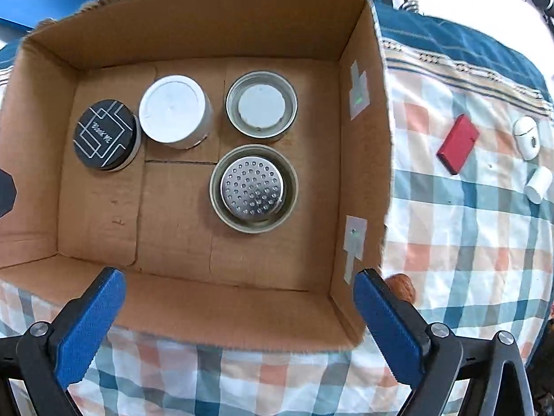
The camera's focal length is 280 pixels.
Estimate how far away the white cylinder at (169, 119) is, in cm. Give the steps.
Actual size ~ 6.4 cm
Edge pixels: (151, 138), (201, 88)
Size in pixels = sqrt((201 - 151)**2 + (138 - 88)**2) = 71 px
Distance from the camera = focal length * actual size / size in pixels = 280 * 6.4 / 71 = 25.2 cm
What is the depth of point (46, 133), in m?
0.261
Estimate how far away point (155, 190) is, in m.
0.278
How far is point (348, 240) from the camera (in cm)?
21.2
